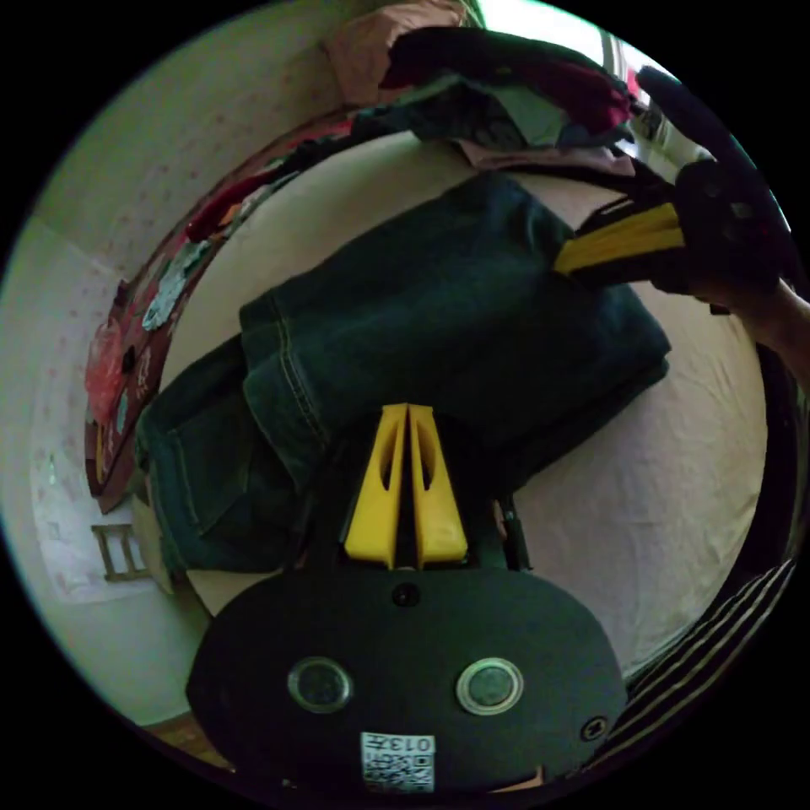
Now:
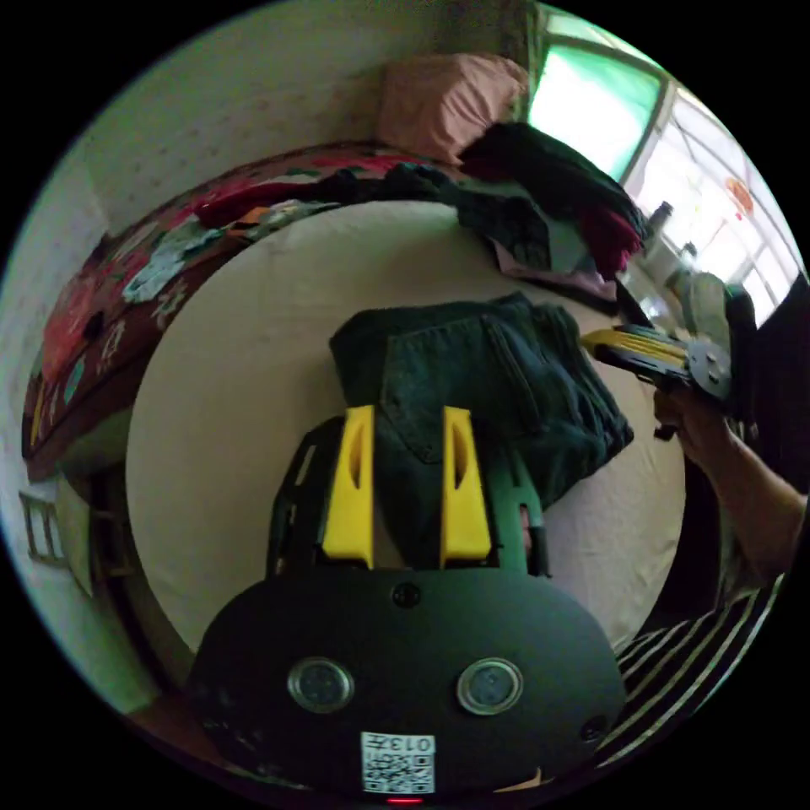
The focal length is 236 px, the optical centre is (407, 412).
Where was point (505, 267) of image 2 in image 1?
[477, 160]
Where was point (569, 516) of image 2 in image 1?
[612, 469]
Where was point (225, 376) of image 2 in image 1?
hidden
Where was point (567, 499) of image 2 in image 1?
[607, 443]
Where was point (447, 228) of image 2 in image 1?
[409, 150]
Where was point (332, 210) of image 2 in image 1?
[293, 179]
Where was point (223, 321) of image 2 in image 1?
[209, 317]
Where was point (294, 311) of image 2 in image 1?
[259, 285]
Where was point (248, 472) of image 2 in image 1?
hidden
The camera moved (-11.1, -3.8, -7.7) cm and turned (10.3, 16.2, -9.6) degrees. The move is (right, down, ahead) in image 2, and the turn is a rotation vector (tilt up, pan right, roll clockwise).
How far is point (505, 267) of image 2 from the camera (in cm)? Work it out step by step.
Same point in image 1: (477, 160)
Lens distortion: too large to triangulate
Depth ≈ 42.9 cm
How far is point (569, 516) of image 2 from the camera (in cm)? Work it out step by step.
Same point in image 1: (612, 469)
Lens distortion: too large to triangulate
Depth ≈ 28.6 cm
